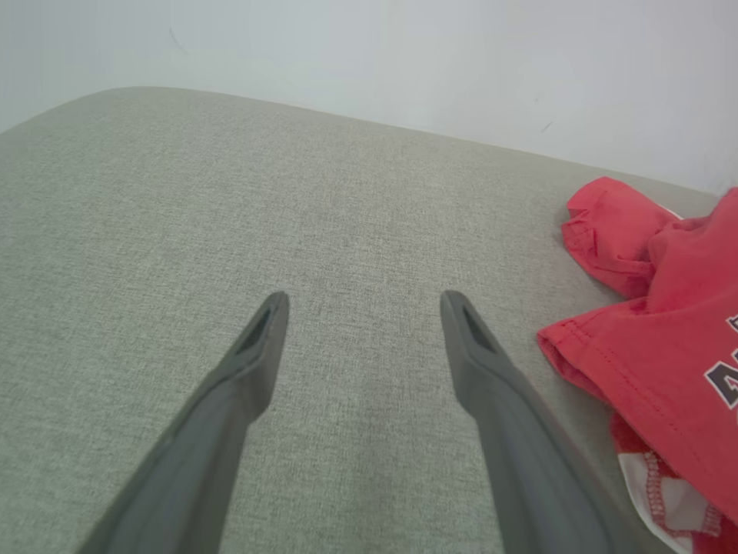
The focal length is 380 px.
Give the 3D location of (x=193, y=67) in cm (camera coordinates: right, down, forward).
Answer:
(-27.5, -32.9, 57.5)

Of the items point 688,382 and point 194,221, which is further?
point 194,221

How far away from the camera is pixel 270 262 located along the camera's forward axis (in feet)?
0.699

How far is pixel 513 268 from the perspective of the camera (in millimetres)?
242

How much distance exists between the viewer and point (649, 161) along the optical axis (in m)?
0.632

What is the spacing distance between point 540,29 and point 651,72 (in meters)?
0.187

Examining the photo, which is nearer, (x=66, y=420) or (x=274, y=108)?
(x=66, y=420)

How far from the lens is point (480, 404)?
0.081 metres

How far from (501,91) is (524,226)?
1.308 feet

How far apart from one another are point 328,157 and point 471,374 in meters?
0.273

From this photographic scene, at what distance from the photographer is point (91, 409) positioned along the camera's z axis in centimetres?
14.5

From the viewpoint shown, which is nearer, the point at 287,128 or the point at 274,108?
the point at 287,128

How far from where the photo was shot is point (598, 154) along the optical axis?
0.630m

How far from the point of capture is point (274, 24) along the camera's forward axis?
1.770 ft

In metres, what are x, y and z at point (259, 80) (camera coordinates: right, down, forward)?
(-0.172, -0.309, 0.584)

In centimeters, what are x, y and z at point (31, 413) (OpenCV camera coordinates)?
(-13.8, 5.6, 14.0)

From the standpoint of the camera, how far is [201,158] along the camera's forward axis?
28.7 cm

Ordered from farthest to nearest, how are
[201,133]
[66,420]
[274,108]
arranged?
[274,108] → [201,133] → [66,420]

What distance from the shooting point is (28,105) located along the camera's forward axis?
612 mm

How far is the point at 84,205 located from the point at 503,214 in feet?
0.951

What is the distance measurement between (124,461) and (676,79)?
79.2 centimetres

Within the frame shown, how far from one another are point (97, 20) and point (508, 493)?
2.538 ft

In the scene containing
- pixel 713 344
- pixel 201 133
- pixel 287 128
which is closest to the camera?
pixel 713 344
